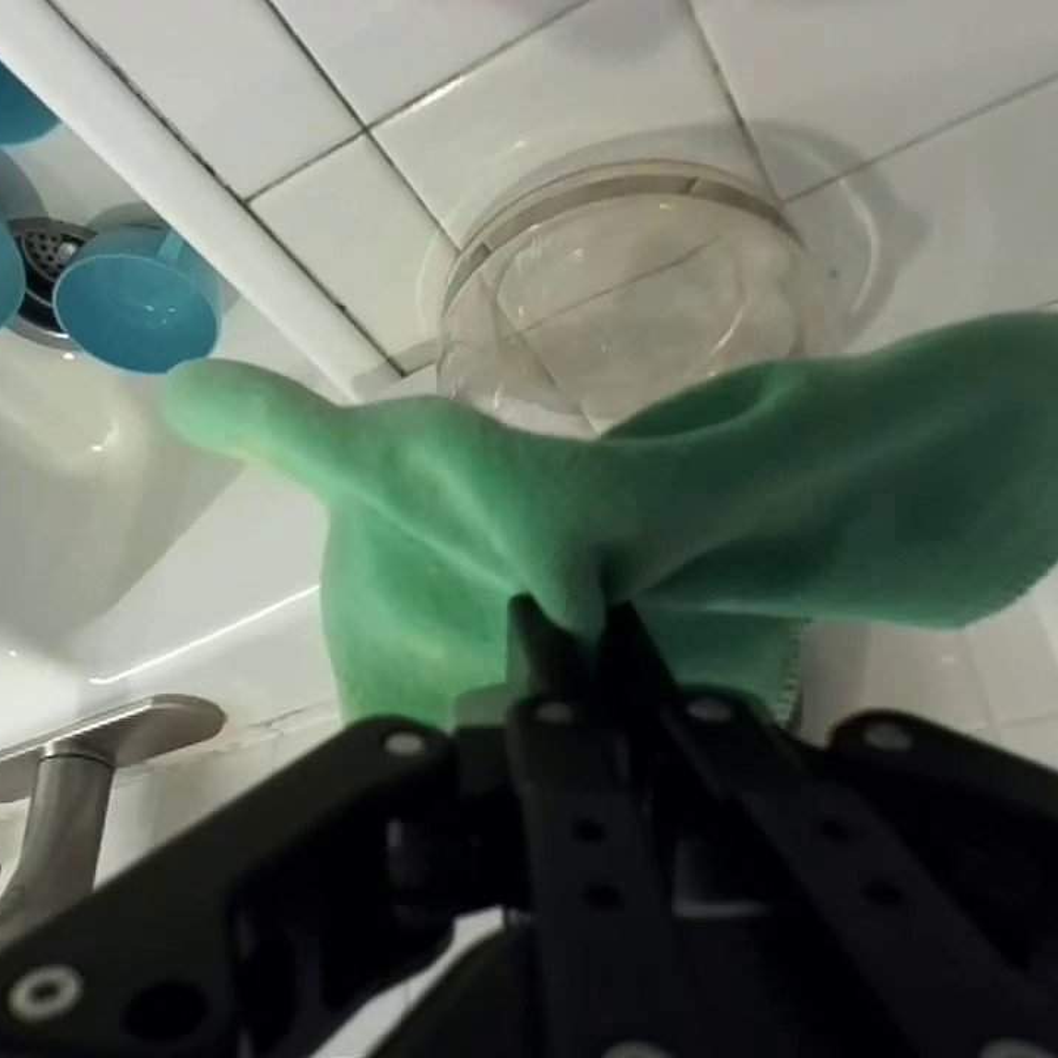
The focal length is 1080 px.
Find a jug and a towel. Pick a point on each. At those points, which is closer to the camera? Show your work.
Jug: at (635, 279), depth ≈ 43.5 cm
Towel: at (731, 484), depth ≈ 15.6 cm
Depths: 15.6 < 43.5
Answer: towel
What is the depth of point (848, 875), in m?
0.09
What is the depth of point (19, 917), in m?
0.71
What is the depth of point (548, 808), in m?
0.10
